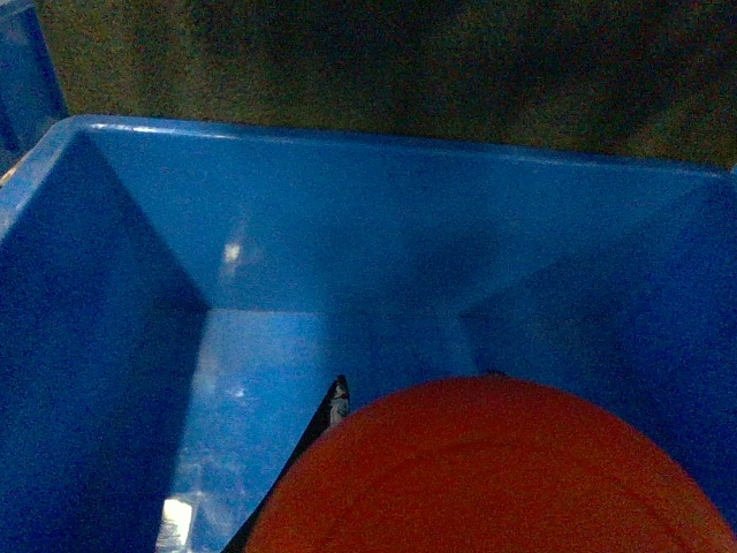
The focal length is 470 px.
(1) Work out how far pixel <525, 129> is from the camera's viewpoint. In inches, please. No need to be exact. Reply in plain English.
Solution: Relative to the camera, pixel <525, 129> sits at a depth of 13 in.
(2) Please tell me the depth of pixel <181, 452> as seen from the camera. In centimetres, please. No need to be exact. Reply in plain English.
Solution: From where the picture was taken, pixel <181, 452> is about 31 cm away.
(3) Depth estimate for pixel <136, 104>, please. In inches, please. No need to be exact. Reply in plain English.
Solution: Pixel <136, 104> appears at a camera distance of 11 in.
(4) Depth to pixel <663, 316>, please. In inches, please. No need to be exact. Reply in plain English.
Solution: The z-distance from the camera to pixel <663, 316> is 15 in.
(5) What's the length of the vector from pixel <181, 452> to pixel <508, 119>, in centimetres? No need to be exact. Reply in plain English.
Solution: Measured point to point, pixel <181, 452> and pixel <508, 119> are 32 cm apart.
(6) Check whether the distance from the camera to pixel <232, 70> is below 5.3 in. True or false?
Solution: false
